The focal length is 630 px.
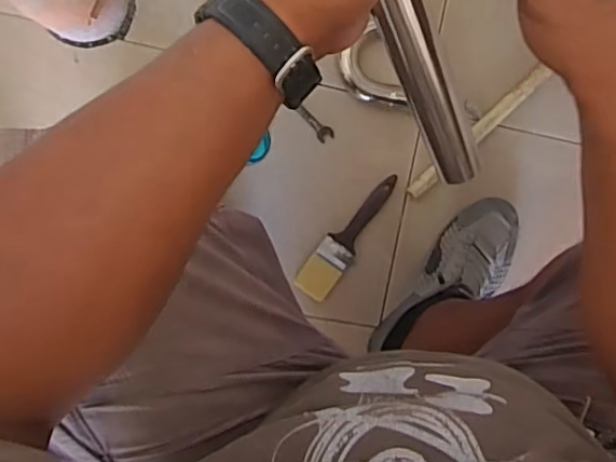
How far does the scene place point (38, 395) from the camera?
0.946 ft

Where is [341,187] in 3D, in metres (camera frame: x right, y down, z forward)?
(0.046, -0.059, 0.838)

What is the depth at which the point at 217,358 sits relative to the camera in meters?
0.412

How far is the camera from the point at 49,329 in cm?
27.2

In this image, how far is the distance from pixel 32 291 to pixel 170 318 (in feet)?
0.408

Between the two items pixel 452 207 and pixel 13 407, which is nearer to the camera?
pixel 13 407

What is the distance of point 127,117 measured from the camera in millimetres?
283

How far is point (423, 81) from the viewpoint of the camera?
0.365 meters

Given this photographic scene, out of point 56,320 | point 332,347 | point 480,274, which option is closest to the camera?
point 56,320

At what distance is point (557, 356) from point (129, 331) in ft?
1.223

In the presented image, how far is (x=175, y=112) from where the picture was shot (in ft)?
0.928

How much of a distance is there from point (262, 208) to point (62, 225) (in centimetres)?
55.6

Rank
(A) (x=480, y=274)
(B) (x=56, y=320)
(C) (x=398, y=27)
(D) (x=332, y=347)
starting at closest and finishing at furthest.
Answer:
(B) (x=56, y=320) → (C) (x=398, y=27) → (D) (x=332, y=347) → (A) (x=480, y=274)

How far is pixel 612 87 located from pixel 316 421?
232 mm

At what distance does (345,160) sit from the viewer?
83.5cm

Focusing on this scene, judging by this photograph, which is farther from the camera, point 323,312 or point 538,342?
point 323,312

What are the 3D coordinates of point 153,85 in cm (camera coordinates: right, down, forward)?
(-6.9, -6.6, 28.7)

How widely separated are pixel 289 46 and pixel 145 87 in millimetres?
68

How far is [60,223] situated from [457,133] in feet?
0.781

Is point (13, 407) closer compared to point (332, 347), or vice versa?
point (13, 407)

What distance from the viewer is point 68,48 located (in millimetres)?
768

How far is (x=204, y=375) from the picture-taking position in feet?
1.333

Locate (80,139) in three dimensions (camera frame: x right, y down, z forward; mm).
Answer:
(-99, -40, 283)
